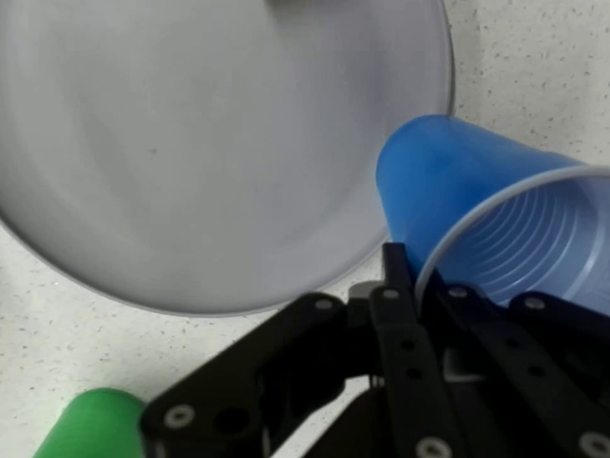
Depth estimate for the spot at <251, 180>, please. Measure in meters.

It's 0.277 meters away.

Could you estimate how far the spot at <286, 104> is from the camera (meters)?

Roughly 0.261 meters.

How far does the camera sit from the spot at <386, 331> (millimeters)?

Close to 100 millimeters.

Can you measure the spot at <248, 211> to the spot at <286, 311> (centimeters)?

My estimate is 17.2 centimeters.

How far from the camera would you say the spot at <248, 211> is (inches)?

Roughly 11.2 inches.

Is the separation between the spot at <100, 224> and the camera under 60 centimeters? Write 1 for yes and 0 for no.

1

